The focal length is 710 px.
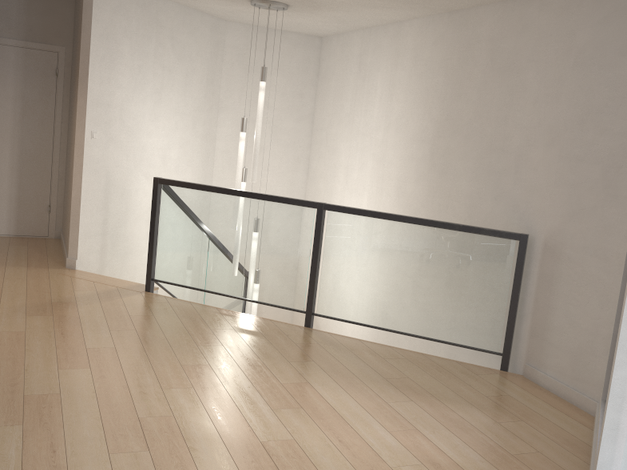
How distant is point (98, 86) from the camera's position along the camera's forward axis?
6.65 meters

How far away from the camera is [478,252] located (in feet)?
16.6

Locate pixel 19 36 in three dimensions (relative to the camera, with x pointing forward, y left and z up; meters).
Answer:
(7.70, 3.13, 2.12)

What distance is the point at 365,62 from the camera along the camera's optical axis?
7.67 m

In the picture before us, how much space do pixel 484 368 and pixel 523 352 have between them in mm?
301

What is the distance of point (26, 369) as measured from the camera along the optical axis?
13.8 feet

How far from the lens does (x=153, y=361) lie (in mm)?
4544

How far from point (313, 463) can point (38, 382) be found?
1.68 metres

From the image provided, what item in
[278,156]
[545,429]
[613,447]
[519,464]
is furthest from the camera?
[278,156]

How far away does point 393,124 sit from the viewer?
701 centimetres

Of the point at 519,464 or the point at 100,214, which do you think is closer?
the point at 519,464

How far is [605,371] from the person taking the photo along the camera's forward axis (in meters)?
4.28

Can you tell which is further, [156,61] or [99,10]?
[156,61]

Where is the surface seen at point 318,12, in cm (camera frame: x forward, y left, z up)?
(701, -5, 221)

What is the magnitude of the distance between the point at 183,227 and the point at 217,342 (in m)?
1.38

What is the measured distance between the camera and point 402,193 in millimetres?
6762

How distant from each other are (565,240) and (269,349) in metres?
2.16

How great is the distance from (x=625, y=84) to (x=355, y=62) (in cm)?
407

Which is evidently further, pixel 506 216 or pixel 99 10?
pixel 99 10

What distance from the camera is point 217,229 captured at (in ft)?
19.4

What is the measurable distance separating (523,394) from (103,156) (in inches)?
175

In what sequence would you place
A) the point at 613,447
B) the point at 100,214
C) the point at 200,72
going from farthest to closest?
the point at 200,72 > the point at 100,214 > the point at 613,447

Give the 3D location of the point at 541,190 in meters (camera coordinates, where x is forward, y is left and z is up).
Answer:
(4.90, -1.60, 0.31)
